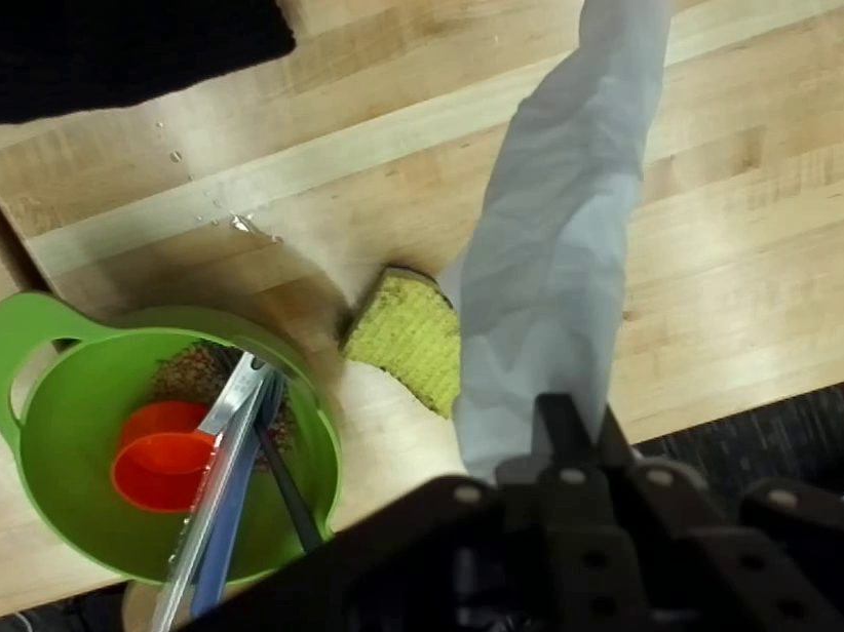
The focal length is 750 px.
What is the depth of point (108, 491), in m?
0.505
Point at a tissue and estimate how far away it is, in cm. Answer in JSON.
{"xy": [549, 245], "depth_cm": 16.8}
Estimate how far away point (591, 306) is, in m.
0.165
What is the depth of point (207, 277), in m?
0.486
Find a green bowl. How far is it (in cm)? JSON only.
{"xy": [65, 450], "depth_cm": 47.5}
